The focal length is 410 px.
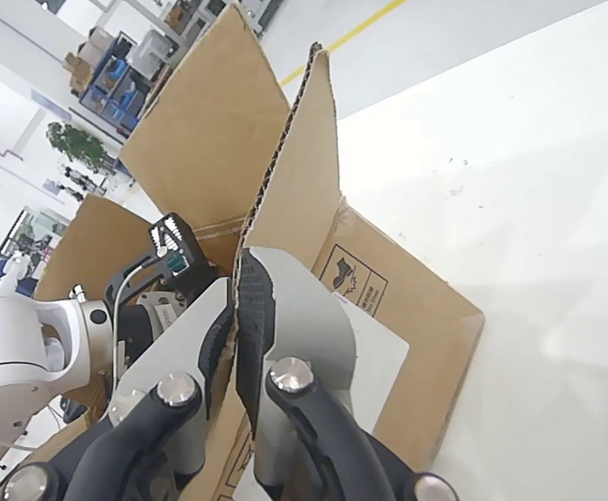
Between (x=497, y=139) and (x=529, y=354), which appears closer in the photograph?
(x=529, y=354)

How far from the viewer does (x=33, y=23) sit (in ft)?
18.56

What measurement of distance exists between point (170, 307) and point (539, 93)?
38.7cm

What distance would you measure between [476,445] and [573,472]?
57 mm

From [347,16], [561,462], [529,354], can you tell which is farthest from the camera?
[347,16]

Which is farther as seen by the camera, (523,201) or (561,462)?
(523,201)

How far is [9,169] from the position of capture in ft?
22.62

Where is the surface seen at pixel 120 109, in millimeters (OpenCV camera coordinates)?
(-2823, -2143, 6068)

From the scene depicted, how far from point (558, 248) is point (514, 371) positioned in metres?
0.09

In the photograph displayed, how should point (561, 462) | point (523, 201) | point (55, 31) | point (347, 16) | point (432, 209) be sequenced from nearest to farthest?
1. point (561, 462)
2. point (523, 201)
3. point (432, 209)
4. point (347, 16)
5. point (55, 31)

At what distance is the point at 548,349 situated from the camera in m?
0.28

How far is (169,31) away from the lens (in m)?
5.27

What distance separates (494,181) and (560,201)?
0.07 metres

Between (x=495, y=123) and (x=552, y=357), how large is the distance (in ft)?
0.78

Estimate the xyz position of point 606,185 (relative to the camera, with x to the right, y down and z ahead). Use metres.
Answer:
(0.205, -0.044, 0.306)

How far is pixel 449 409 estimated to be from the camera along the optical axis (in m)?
0.29

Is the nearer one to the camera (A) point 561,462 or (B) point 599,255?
(A) point 561,462

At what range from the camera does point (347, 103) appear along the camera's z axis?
2264mm

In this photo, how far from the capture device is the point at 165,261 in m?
0.33

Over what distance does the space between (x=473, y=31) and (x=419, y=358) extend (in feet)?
6.01

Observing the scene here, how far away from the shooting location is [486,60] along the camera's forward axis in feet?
1.57

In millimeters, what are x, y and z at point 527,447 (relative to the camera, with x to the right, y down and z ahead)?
(133, 119, 252)

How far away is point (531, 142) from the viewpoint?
0.37 meters
